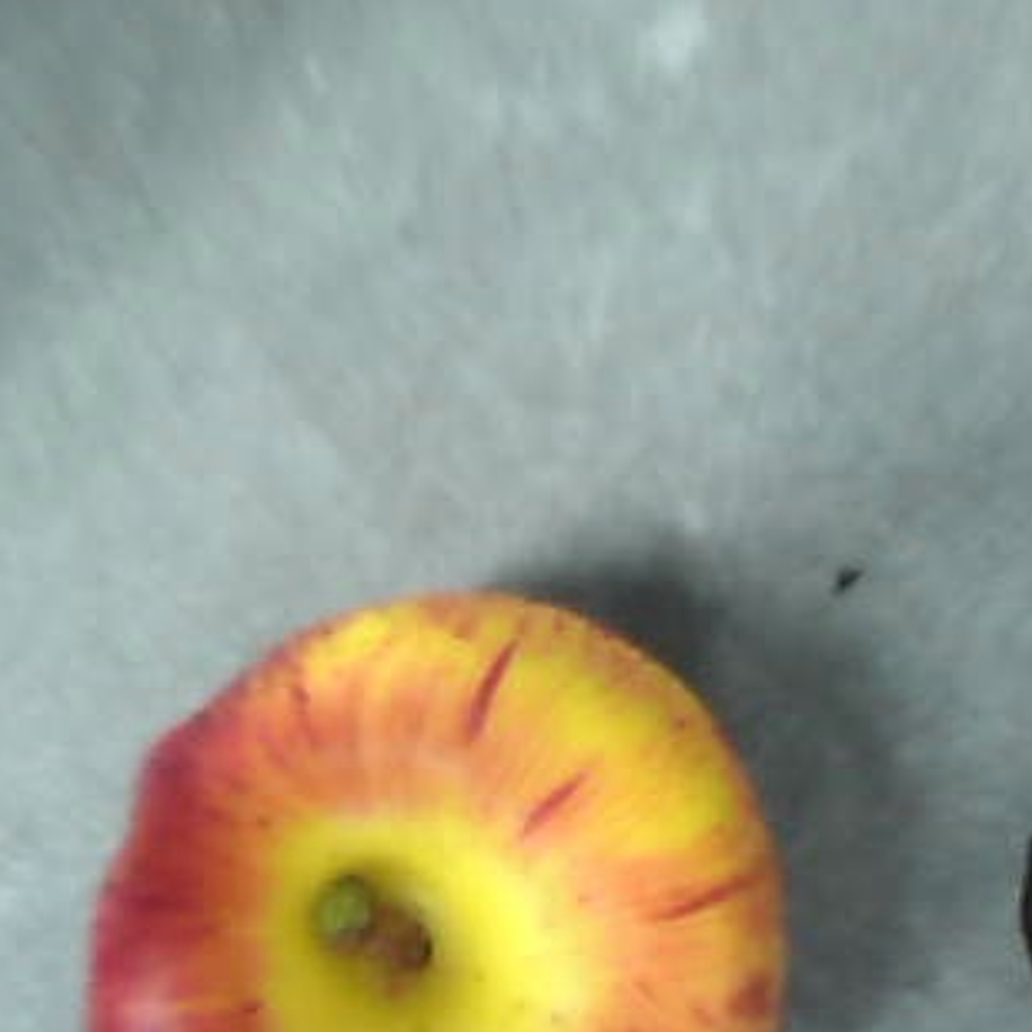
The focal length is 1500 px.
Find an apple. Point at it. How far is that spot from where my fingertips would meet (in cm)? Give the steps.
Where the fingertips would meet: at (482, 884), depth ≈ 12.3 cm
Apple: at (439, 960), depth ≈ 13.9 cm
Forward = object depth − fingertip depth = 13.9 − 12.3 = 1.6 cm
Right of the fingertips ≈ -0.4 cm
Down from the fingertips ≈ 1.1 cm
Total distance = √(forward² + right² + down²) = √(1.6² + (-0.4)² + 1.1²) = 2.0 cm
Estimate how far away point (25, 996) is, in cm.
20.5
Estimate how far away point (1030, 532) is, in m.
0.194
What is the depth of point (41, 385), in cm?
21.7
